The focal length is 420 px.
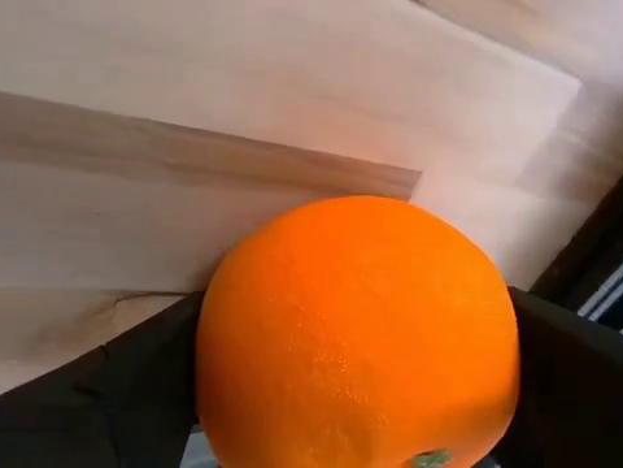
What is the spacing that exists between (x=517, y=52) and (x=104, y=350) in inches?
4.21

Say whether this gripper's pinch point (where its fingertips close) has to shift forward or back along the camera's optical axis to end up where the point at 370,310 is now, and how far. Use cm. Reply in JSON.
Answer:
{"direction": "back", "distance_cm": 3.4}

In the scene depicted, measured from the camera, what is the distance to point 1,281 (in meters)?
0.09

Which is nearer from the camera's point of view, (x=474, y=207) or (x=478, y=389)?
(x=478, y=389)

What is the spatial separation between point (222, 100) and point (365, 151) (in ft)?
0.12

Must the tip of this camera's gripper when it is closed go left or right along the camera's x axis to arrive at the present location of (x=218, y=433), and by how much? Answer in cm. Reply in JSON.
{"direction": "left", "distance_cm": 2.9}

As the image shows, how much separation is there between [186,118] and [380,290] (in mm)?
49

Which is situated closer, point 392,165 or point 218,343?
point 218,343

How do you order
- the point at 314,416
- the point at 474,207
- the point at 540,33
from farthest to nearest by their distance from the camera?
the point at 474,207 → the point at 540,33 → the point at 314,416

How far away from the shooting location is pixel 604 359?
6.7 centimetres

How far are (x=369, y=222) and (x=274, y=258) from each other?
0.02 metres

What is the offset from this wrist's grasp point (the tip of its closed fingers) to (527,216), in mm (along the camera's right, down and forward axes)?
(62, -24, 33)

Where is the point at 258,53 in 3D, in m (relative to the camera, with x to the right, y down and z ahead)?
(-0.010, -0.034, 0.079)

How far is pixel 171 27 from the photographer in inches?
2.81

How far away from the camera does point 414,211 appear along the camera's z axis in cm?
9.0

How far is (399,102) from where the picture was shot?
9.5 cm

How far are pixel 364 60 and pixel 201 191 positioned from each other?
4.4cm

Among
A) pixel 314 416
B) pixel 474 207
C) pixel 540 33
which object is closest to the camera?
pixel 314 416

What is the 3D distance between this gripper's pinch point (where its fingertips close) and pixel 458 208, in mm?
45

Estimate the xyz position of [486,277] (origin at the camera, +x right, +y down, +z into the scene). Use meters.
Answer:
(0.035, 0.009, 0.083)

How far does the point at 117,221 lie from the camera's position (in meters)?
0.09

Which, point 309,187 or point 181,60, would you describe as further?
point 309,187

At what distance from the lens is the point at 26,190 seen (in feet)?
0.26

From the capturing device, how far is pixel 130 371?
6.5 centimetres

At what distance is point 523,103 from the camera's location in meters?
0.11

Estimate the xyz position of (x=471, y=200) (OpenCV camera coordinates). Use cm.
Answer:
(4.8, -1.0, 12.6)

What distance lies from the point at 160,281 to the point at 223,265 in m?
0.02
